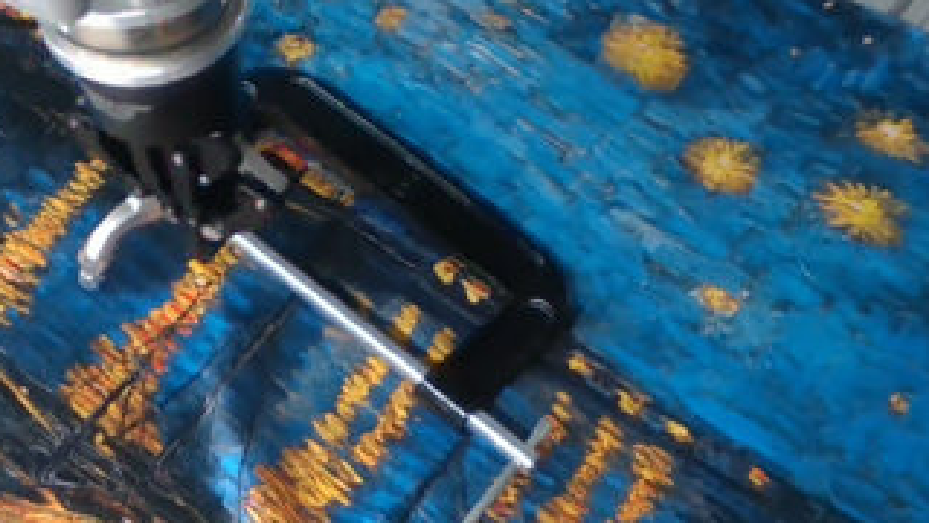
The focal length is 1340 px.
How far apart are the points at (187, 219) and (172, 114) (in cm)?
10.5
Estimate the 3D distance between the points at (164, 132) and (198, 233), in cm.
11.0
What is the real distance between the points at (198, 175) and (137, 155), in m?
0.03
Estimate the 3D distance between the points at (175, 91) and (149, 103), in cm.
1.2
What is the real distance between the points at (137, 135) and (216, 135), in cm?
3.7
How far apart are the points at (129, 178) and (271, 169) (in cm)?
9.2
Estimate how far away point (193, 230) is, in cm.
69.5
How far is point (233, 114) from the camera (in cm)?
61.9
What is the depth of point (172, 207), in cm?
68.5
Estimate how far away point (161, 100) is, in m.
0.58
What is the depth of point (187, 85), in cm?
58.2
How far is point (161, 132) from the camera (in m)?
0.60
